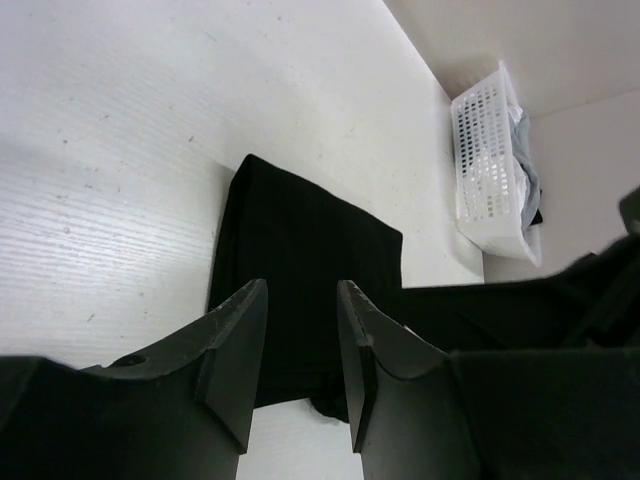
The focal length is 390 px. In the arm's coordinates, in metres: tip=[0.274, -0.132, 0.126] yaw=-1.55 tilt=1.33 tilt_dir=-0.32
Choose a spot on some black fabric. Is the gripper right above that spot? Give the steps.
Black fabric: pixel (292, 235)
Going straight down, the gripper lands at: (139, 310)
Offset right in the image: about 0.117 m
Offset up in the image: about 0.071 m
Image right, in the arm's axes = (cos(yaw), sin(yaw)) = (cos(-1.55), sin(-1.55)) = (0.021, -1.000)
Image up, in the arm's axes = (-sin(yaw), cos(yaw)) = (1.000, 0.021)
Move = offset right * image right + offset up * image up = 0.117 * (0.021, -1.000) + 0.071 * (1.000, 0.021) = (0.073, -0.116) m
Target = tip + move = (0.274, -0.132) + (0.073, -0.116) = (0.347, -0.248) m
Distance to move = sqrt(0.073^2 + (-0.116)^2) = 0.137 m
Lined up (within 0.02 m)? 0.137 >= 0.02, so no
